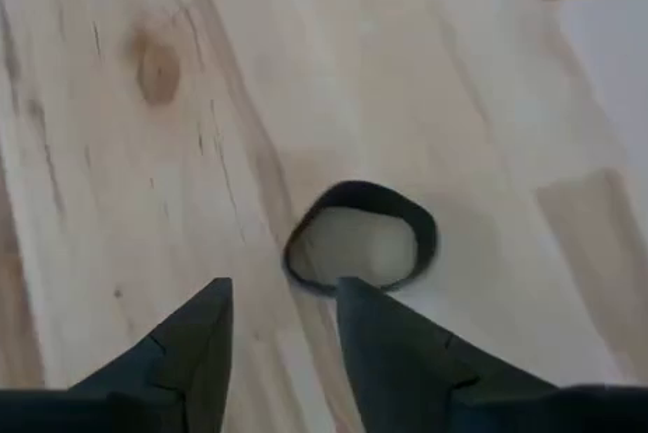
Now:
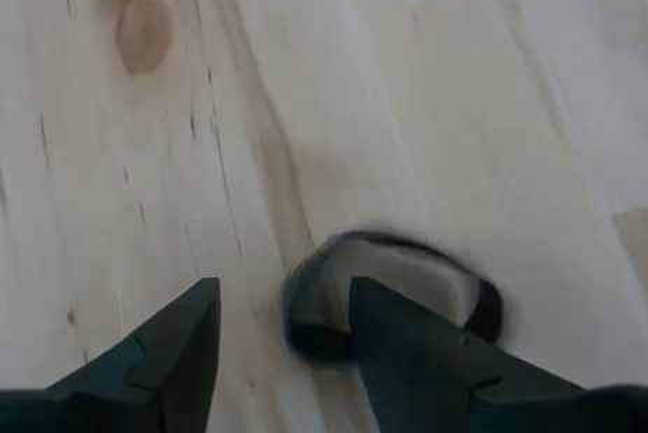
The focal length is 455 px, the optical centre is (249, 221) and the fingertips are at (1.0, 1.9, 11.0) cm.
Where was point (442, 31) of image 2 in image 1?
[392, 52]
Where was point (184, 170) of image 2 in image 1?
[196, 179]
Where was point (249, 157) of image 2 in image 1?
[246, 165]
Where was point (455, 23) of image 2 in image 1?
[402, 45]
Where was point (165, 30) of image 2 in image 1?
[175, 71]
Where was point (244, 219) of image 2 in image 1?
[245, 212]
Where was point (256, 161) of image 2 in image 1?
[252, 170]
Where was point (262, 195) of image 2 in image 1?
[257, 195]
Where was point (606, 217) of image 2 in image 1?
[525, 189]
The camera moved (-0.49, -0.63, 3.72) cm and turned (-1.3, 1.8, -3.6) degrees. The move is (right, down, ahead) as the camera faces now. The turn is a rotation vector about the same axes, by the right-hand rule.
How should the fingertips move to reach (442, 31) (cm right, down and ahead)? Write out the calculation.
Match in image 1: (392, 52)
Lens distortion: small
With the camera's turn undone = (392, 52) rotated by (1.3, -1.8, 3.6) degrees = (388, 51)
Parallax in x = 388 − 442 = -54 px
Pixels from centre = 388 − 249 = 139 px
Depth = (focal length × move right − pixels from centre × move ahead) / parallax = (455 × (-0.49) − 139 × 3.72) / (-54) = (-222.95 − 517.08) / (-54) = -740.03 / (-54) = 13.7 cm
Right of the camera = (x − centre x) × depth / focal length = (442 − 249) × 13.7 / 455 = 5.8 cm
Down from the camera = (y − centre y) × depth / focal length = (31 − 221) × 13.7 / 455 = -5.7 cm
Offset = (right, down, depth) − fingertips = (5.8, -5.7, 13.7) − (1.0, 1.9, 11.0) = (4.8, -7.6, 2.7) cm
Between the fingers? no
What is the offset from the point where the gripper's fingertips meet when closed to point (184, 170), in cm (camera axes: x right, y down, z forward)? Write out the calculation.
Match in image 1: (196, 179)
Lens distortion: small
With the camera's turn undone = (196, 179) rotated by (1.3, -1.8, 3.6) degrees = (184, 165)
Parallax in y = 165 − 170 = -5 px, too small to triangulate
Depth by eye ≈ 12.7 cm
Right of the camera = (x − centre x) × depth / focal length = (184 − 249) × 12.7 / 455 = -1.8 cm
Down from the camera = (y − centre y) × depth / focal length = (170 − 221) × 12.7 / 455 = -1.4 cm
Offset = (right, down, depth) − fingertips = (-1.8, -1.4, 12.7) − (1.0, 1.9, 11.0) = (-2.8, -3.3, 1.7) cm
Between the fingers? no
